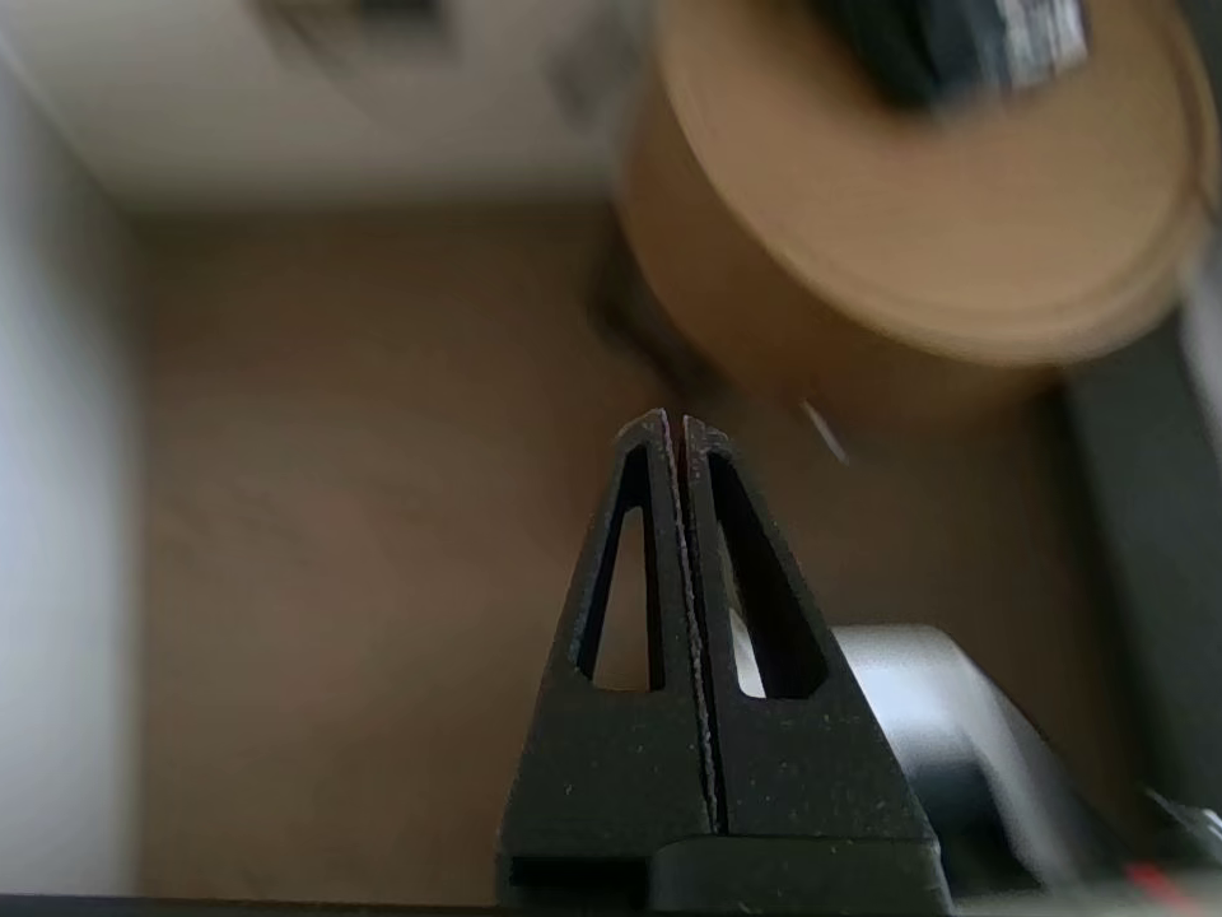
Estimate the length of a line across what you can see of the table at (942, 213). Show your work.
True size ≈ 41.1 cm
Endpoints: (619, 213), (1206, 213)
Size in pixels = 1206 - 619 = 587 px
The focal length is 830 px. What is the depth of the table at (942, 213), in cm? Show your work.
Depth = focal length * true size / size in pixels = 830 * 41.1 / 587 = 58.1 cm
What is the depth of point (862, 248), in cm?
51.9
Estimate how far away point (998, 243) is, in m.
0.536
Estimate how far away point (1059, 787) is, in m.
0.786
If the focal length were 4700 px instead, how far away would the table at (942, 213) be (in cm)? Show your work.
Depth = focal length * true size / size in pixels = 4700 * 41.1 / 587 = 329.1 cm
